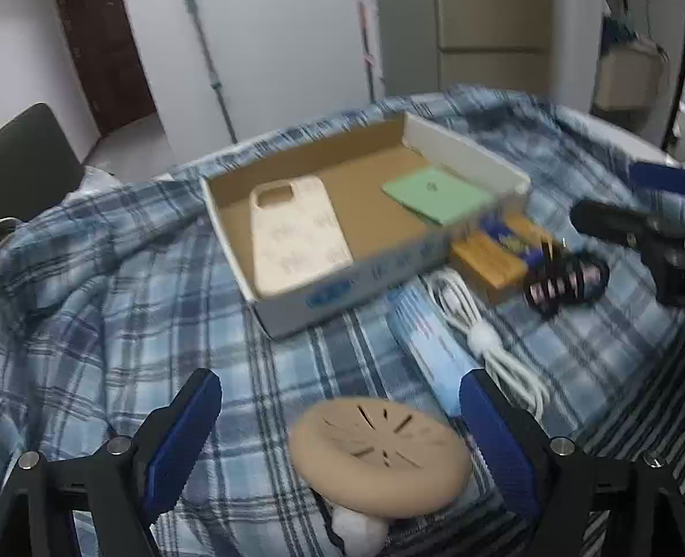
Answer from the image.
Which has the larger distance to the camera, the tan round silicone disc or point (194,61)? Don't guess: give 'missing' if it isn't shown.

Point (194,61).

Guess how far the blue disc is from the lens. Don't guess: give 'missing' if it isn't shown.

missing

